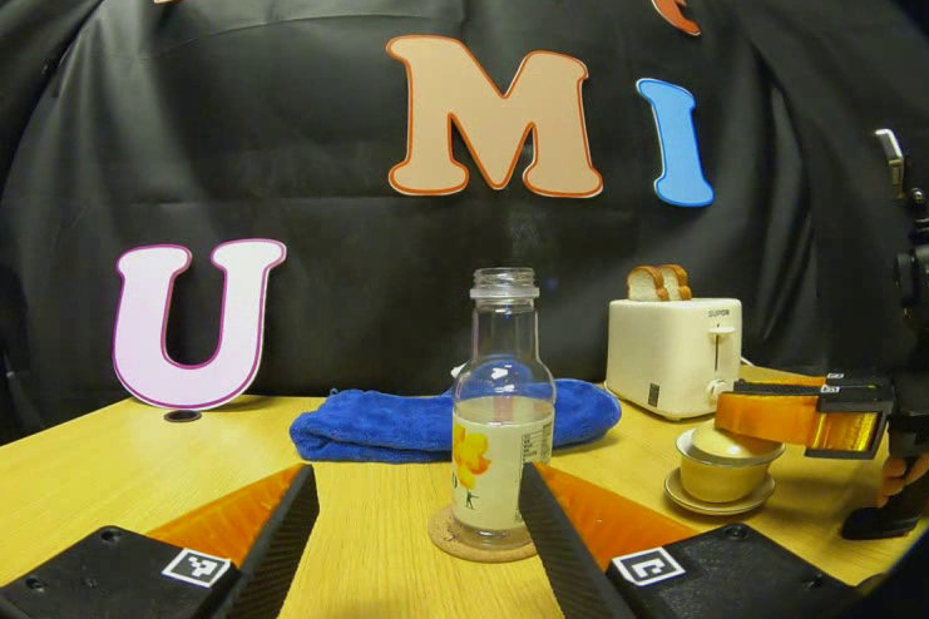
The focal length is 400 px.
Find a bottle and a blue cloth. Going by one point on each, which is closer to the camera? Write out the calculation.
Bottle: pixel (502, 384), depth ≈ 20.1 cm
Blue cloth: pixel (379, 427), depth ≈ 37.9 cm
Depths: 20.1 < 37.9
Answer: bottle
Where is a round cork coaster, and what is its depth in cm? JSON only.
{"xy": [440, 528], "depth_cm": 22.9}
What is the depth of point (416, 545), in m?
0.215
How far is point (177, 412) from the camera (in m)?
0.461
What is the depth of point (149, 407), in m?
0.462
